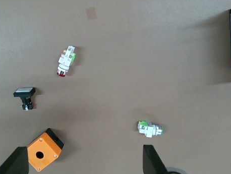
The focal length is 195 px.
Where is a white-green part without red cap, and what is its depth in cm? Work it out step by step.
Position in the image: (150, 128)
Opposite edges: (137, 125), (162, 134)
Size in pixels = √((162 - 137)² + (134 - 125)²) = 27 px
Physical size ≈ 6.9 cm
Depth = focal length × physical size / size in pixels = 195 × 6.9 / 27 = 49.8 cm
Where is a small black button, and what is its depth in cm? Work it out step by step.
Position in the image: (25, 96)
Opposite edges: (24, 87), (24, 109)
Size in pixels = 109 - 87 = 22 px
Physical size ≈ 6.3 cm
Depth = focal length × physical size / size in pixels = 195 × 6.3 / 22 = 55.8 cm
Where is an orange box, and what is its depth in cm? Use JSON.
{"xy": [44, 151], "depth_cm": 51.5}
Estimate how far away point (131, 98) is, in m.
0.537
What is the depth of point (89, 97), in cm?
54.6
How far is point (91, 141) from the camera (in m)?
0.568
